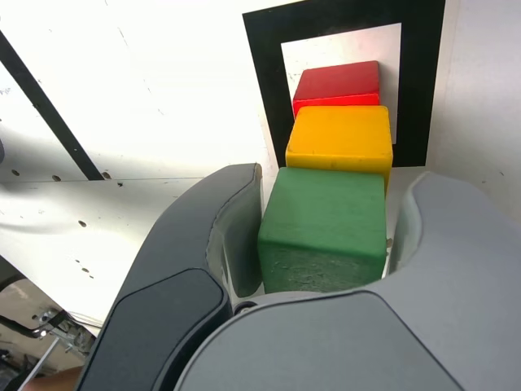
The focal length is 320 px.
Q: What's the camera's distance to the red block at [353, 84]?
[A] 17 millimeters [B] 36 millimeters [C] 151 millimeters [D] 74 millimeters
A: C
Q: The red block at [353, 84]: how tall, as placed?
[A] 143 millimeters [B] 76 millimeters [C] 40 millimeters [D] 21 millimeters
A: C
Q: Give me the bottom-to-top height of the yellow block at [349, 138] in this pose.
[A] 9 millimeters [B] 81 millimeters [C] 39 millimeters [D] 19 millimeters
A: B
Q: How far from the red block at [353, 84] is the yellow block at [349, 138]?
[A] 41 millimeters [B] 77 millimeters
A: A
